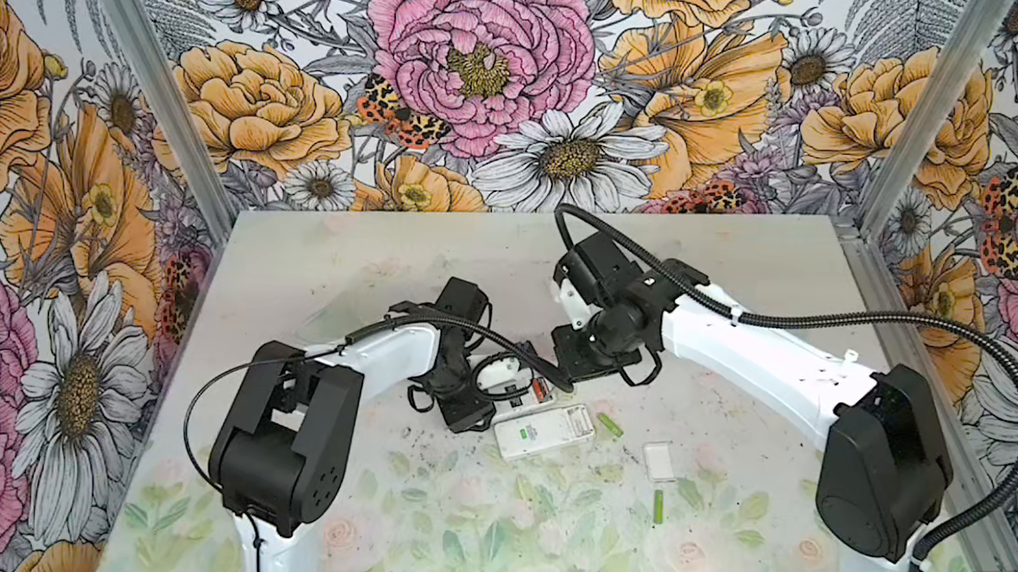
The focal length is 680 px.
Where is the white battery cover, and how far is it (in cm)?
(658, 463), 94.2 cm
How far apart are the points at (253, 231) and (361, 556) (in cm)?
65.5
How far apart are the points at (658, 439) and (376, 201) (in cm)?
65.7
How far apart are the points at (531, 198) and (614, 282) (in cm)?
56.6
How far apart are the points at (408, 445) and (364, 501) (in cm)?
9.6
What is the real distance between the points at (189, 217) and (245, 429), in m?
0.747
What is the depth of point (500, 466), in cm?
93.9
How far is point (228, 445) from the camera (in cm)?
54.1
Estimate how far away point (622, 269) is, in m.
0.713
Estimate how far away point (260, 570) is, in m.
0.579
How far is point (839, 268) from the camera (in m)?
1.188
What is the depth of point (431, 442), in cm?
96.2
